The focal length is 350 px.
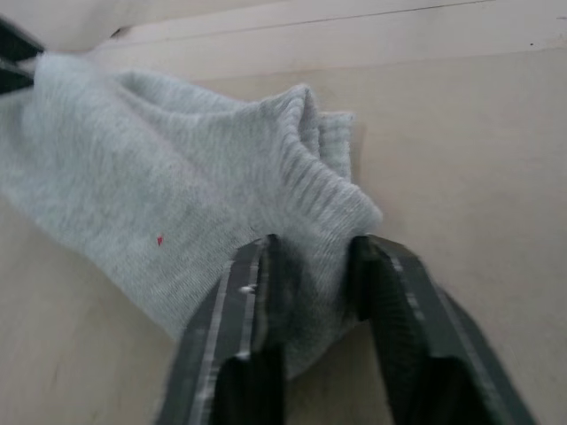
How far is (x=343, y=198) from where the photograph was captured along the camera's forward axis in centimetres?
9.0

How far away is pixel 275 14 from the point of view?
0.662 feet

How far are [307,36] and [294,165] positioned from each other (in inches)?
4.63

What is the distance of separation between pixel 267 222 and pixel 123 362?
6.8cm

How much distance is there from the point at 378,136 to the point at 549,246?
0.066 metres

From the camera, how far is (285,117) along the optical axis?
0.349 ft

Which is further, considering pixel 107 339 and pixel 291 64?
pixel 291 64

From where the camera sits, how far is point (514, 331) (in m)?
0.089

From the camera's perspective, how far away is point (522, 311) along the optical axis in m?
0.091

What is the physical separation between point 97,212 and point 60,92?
5.3cm

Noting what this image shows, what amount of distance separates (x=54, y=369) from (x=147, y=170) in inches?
3.07

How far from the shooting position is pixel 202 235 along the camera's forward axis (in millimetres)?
105

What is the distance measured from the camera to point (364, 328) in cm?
9.1

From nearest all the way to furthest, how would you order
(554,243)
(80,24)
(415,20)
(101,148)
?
(554,243), (101,148), (415,20), (80,24)

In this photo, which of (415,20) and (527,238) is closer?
(527,238)

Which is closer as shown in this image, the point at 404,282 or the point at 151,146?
the point at 404,282

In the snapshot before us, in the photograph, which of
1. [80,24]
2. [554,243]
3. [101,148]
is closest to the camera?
[554,243]

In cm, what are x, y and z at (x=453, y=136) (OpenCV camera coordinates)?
(6.2, -2.7, 12.5)

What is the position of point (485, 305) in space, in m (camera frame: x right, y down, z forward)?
(0.055, 0.026, 0.093)

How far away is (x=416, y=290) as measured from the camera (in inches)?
2.66

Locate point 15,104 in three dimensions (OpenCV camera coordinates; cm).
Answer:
(-12.5, -4.9, 15.9)

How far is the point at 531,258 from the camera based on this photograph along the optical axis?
9.7 centimetres
